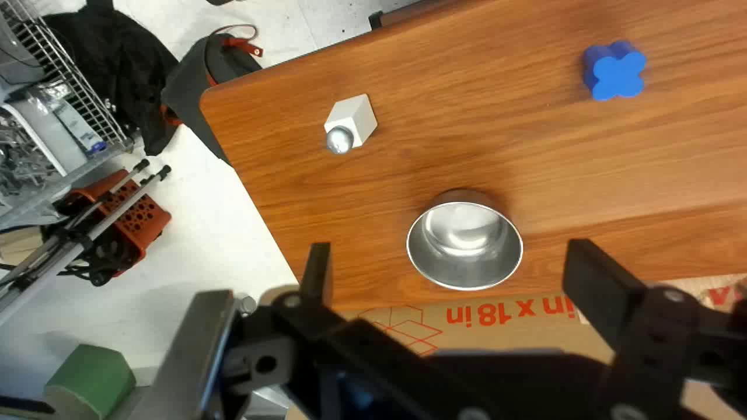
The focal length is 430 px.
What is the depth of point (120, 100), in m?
1.365
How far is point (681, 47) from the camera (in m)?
0.353
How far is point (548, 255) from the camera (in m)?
0.498
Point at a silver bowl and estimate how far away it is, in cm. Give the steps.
Position in the image: (465, 245)
Endpoints: (428, 208), (501, 281)
Size in the image = √((501 − 428)² + (281 − 208)²) = 103 px
Real size ≈ 11.3 cm
Distance from the camera = focal length × real size ÷ size in the image = 430 × 11.3 ÷ 103 = 47.2 cm
